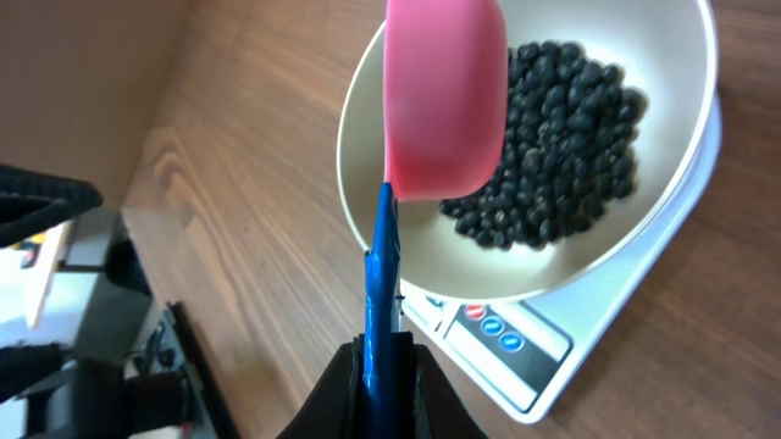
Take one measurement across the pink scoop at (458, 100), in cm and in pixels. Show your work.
Physical size ≈ 3.7 cm
Edge pixels: (385, 100), (505, 100)
Apparent size = 505 − 385 = 120 px
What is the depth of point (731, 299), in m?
0.184
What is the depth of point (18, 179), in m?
0.201
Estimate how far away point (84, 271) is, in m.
2.201
